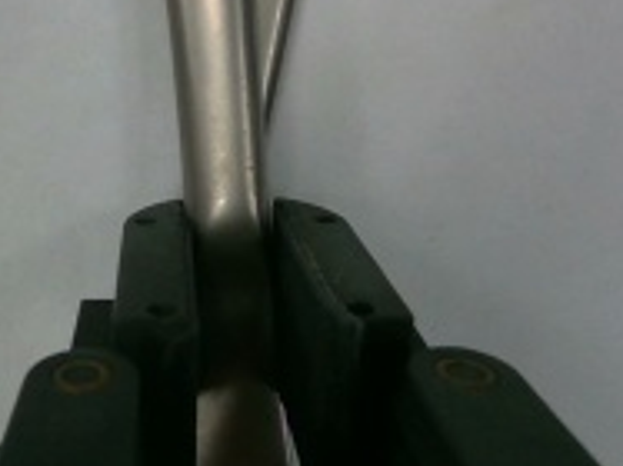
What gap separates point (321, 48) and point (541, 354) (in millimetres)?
57

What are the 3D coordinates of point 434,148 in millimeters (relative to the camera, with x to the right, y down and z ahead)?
(17, -13, 112)

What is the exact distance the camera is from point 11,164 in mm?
103

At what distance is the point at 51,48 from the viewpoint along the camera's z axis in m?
0.101

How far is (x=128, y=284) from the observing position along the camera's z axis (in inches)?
2.88

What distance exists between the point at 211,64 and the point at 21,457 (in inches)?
1.99

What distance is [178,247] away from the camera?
0.081m

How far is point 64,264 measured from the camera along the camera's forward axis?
0.349ft

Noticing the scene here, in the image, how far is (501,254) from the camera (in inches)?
4.55

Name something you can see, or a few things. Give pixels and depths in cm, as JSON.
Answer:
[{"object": "steel utensil handle", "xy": [211, 61], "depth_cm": 8.5}]

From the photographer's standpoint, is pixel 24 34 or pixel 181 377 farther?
pixel 24 34

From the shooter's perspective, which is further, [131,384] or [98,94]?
[98,94]

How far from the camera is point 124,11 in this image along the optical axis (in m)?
0.102

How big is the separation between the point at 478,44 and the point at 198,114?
0.151 feet

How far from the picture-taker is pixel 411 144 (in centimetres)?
11.1

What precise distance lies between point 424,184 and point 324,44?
0.025 metres

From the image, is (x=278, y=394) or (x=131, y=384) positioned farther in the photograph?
(x=278, y=394)

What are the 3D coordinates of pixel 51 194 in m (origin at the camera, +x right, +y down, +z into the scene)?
(-0.039, -0.006, 0.104)
